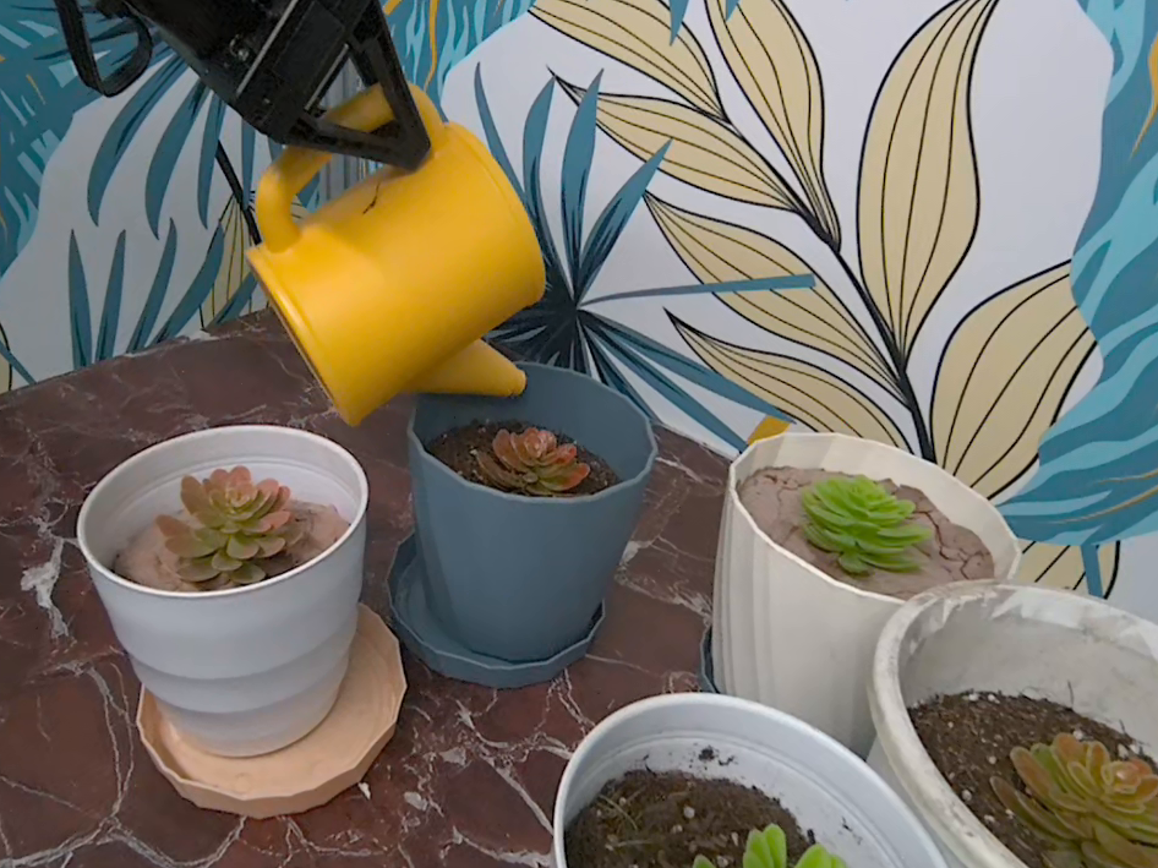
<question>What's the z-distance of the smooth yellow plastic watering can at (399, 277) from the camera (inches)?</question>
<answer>Around 13.8 inches.</answer>
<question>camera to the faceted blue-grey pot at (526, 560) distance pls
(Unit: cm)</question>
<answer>Around 41.6 centimetres.</answer>
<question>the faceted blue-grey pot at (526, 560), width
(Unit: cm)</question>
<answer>The faceted blue-grey pot at (526, 560): about 11.7 centimetres.</answer>
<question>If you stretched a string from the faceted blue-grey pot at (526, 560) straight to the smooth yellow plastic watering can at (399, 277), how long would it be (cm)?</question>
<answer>It comes to 14.7 centimetres.</answer>
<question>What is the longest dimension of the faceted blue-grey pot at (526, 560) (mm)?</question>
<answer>I'd put the faceted blue-grey pot at (526, 560) at 169 millimetres.</answer>
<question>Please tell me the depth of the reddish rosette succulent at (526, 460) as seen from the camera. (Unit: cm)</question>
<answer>I'd estimate 45.4 centimetres.</answer>
